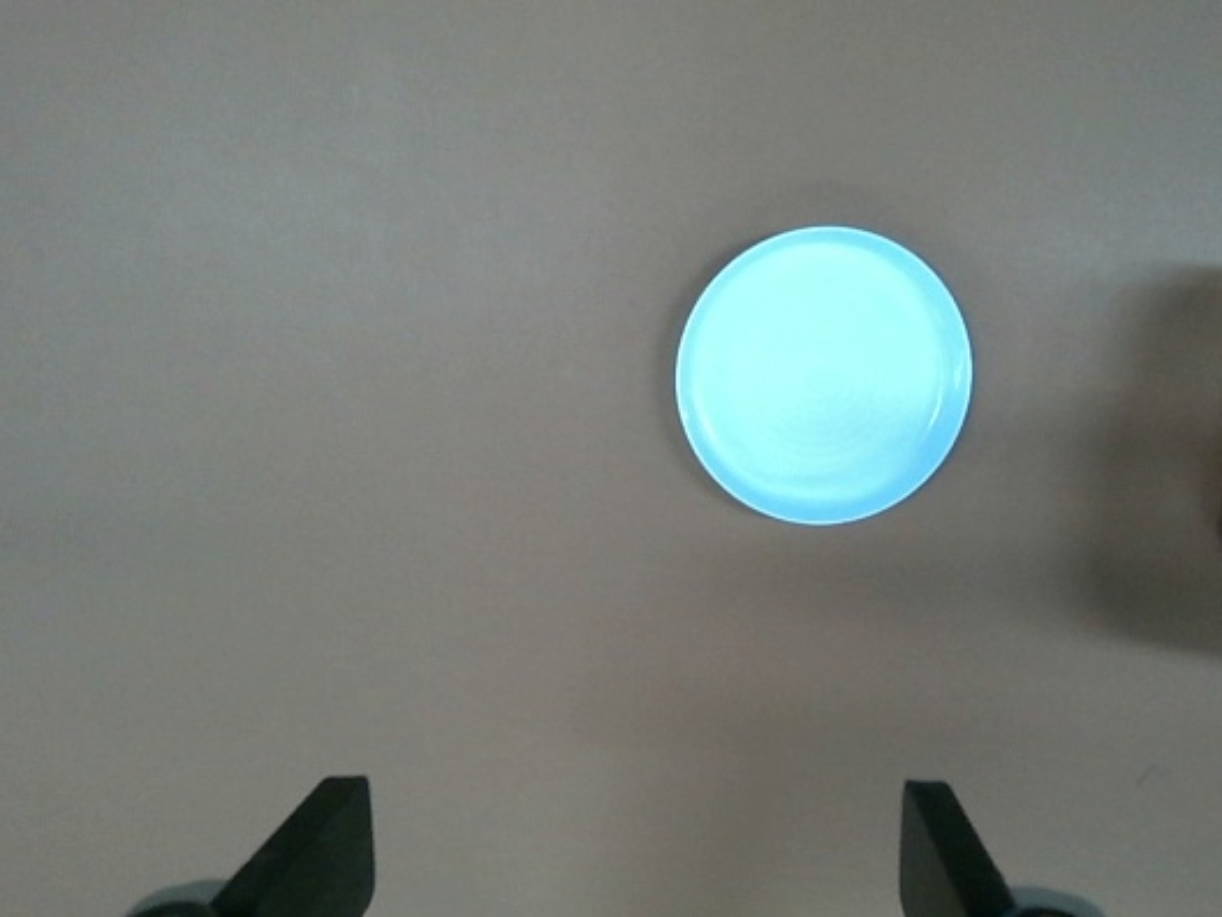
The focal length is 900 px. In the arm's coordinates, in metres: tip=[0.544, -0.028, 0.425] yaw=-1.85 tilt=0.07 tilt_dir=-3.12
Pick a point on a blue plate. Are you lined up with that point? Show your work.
Blue plate: at (827, 355)
Where the gripper would land: (662, 483)
Error right in the image ≈ 0.107 m
Error up in the image ≈ 0.081 m
Image right, in the arm's axes = (cos(yaw), sin(yaw)) = (cos(-1.85), sin(-1.85)) = (-0.276, -0.961)
Image up, in the arm's axes = (-sin(yaw), cos(yaw)) = (0.961, -0.276)
Move = error right × image right + error up × image up = 0.107 × (-0.276, -0.961) + 0.081 × (0.961, -0.276) = (0.048, -0.125) m
New position = tip + move = (0.544, -0.028) + (0.048, -0.125) = (0.592, -0.153) m
Distance to move = √(0.048² + (-0.125)²) = 0.134 m
Lined up (within 0.02 m)? 0.134 ≥ 0.02, so no
